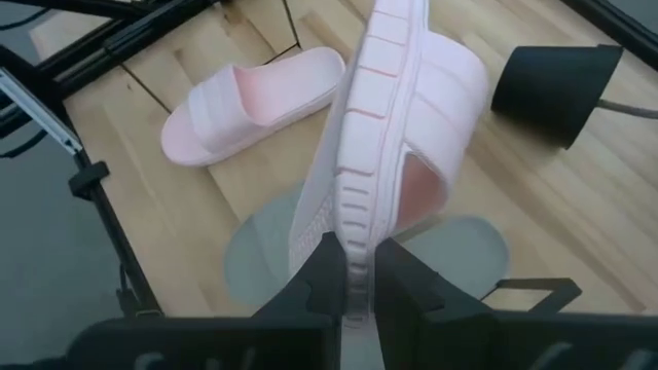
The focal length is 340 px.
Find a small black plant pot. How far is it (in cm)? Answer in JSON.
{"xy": [553, 81], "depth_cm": 36.1}
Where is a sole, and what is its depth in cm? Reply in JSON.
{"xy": [371, 150], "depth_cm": 10.7}
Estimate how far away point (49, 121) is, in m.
0.500
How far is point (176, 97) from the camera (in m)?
0.530
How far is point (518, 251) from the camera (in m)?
0.404
